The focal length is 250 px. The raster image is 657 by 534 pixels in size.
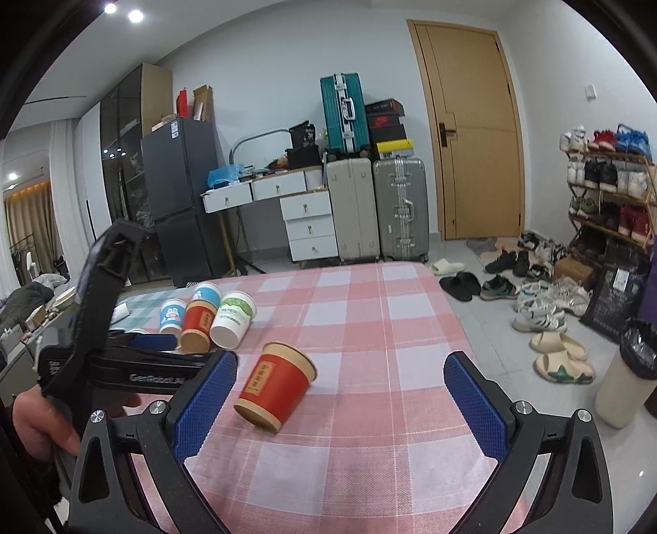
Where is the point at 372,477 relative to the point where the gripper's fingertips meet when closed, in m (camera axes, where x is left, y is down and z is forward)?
(-0.029, 0.140, 0.050)

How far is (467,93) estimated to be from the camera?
164.0 cm

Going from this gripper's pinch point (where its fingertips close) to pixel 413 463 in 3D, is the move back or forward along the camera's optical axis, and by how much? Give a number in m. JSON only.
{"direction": "forward", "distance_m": 0.055}

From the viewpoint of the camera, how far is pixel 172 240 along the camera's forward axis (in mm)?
1804

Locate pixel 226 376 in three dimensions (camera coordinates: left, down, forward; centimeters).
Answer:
(5.2, 4.2, 10.2)

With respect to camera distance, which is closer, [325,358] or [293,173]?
[325,358]

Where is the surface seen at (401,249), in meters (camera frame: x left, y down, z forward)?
(-0.433, -0.240, 1.729)

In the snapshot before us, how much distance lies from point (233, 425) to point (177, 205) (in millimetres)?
2037

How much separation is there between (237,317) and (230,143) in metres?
2.233

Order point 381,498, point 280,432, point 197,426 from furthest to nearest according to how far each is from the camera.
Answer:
1. point 280,432
2. point 381,498
3. point 197,426

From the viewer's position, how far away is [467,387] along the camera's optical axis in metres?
0.087

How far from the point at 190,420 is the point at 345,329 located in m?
0.345

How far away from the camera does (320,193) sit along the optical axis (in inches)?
64.95

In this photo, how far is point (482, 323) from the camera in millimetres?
1037

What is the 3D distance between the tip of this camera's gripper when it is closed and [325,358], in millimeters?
229

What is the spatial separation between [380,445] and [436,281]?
0.379 metres

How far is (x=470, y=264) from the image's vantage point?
5.431 feet

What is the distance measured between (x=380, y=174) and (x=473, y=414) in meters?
1.694

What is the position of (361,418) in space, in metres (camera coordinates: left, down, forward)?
(-0.024, 0.146, 0.246)

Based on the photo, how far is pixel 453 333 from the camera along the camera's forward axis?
34.9 centimetres

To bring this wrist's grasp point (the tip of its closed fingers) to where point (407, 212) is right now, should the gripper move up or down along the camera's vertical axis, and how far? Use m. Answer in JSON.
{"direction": "up", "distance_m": 0.519}

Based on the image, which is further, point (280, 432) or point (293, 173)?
point (293, 173)

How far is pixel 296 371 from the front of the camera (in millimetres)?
258

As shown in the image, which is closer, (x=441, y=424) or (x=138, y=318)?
(x=441, y=424)

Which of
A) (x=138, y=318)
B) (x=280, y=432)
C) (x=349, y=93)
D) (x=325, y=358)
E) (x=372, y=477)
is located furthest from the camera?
(x=349, y=93)

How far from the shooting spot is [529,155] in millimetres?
1779

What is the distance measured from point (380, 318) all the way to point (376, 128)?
1.647 metres
